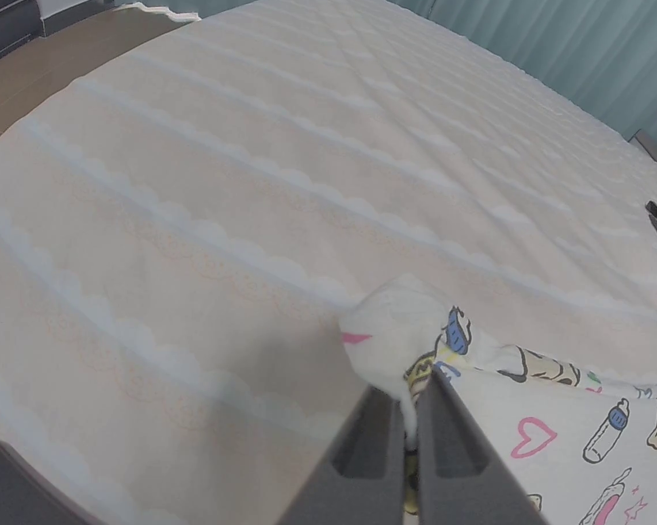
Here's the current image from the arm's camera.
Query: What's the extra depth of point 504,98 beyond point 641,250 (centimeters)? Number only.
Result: 17.6
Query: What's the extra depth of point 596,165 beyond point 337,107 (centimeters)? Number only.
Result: 13.6
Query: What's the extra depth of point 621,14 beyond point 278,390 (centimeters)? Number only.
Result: 37.9
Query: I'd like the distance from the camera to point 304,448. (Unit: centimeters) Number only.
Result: 14.8
